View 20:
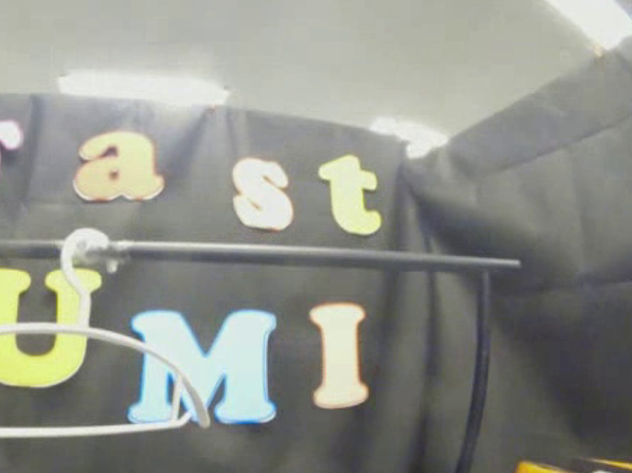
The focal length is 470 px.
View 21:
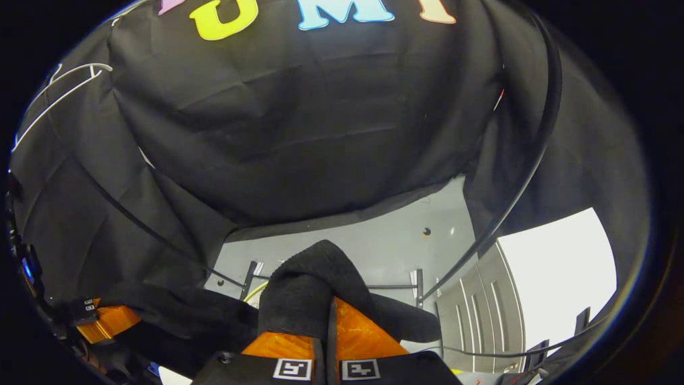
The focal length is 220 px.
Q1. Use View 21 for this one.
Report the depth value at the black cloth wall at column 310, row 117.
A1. Roughly 798 mm.

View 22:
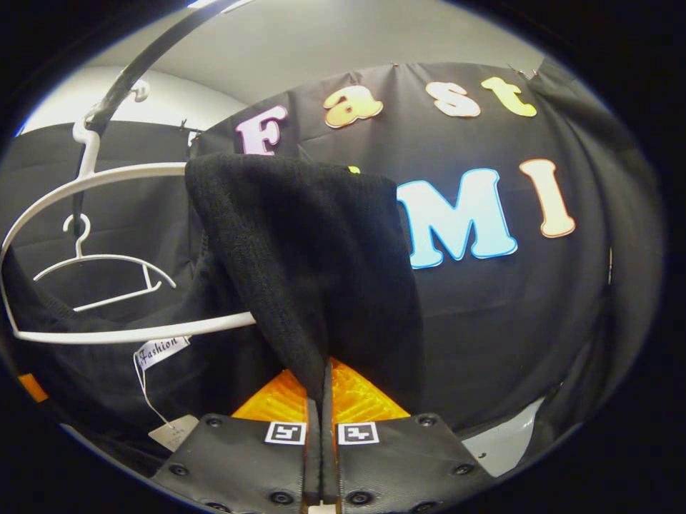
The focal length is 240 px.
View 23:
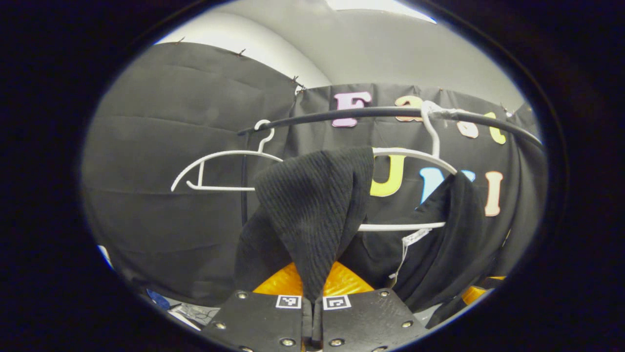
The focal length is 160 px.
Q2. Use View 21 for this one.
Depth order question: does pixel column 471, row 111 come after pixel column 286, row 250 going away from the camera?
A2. no

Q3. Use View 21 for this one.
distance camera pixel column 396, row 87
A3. Roughly 743 mm.

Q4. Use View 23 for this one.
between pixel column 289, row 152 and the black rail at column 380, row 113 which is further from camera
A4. That would be pixel column 289, row 152.

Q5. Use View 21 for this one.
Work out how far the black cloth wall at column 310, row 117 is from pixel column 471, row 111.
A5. Approximately 772 mm.

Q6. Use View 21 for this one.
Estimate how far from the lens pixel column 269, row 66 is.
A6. It's about 627 mm away.

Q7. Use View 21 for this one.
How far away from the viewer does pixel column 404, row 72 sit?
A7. 697 mm or so.

